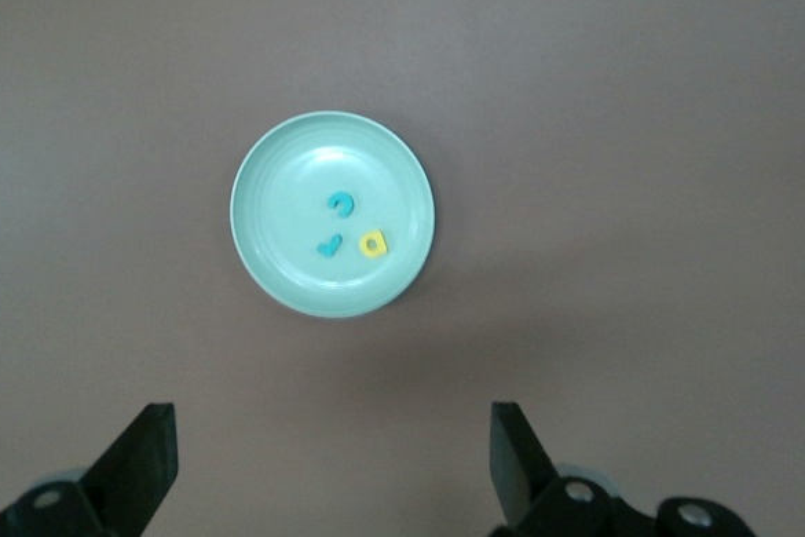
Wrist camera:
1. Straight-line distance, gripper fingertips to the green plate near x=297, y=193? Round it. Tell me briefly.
Estimated at 0.38 m.
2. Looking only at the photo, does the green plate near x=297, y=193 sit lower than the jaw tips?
No.
